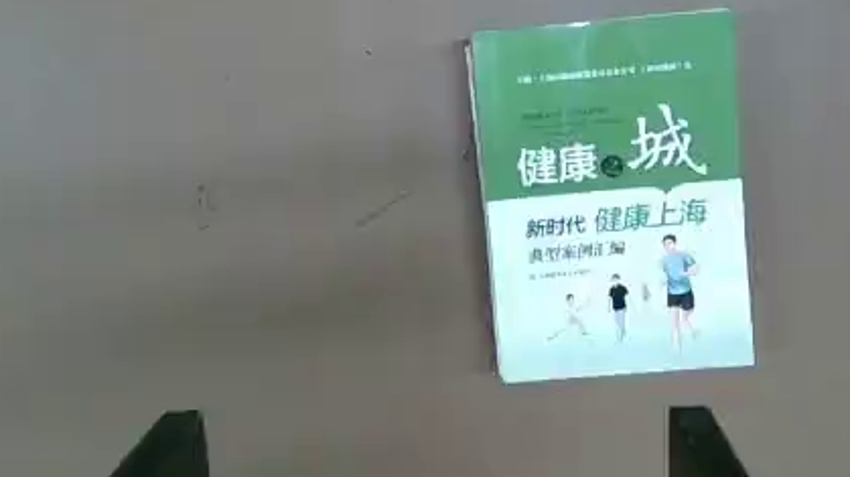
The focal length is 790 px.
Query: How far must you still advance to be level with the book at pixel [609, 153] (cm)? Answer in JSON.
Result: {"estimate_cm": 37.0}
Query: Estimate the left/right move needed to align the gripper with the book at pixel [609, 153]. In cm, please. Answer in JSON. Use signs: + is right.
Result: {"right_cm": 8.8}
